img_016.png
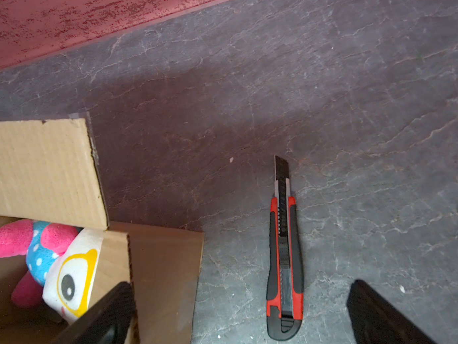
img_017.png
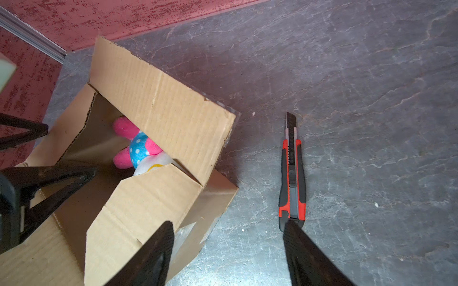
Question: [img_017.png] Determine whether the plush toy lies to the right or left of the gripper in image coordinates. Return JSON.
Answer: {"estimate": "left"}

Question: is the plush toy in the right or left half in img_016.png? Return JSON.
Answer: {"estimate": "left"}

